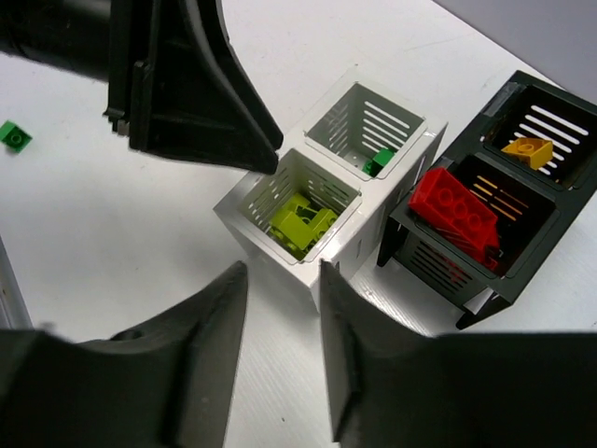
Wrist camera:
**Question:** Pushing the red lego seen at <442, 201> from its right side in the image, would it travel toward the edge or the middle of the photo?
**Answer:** the middle

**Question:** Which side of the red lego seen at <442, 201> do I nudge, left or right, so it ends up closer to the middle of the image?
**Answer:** right

